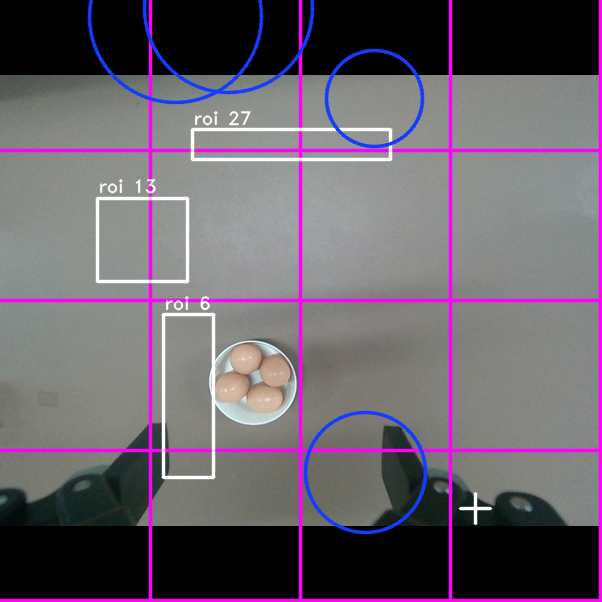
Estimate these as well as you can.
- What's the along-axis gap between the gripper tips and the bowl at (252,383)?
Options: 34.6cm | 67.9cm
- 34.6cm
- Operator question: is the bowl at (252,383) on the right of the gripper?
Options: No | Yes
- No
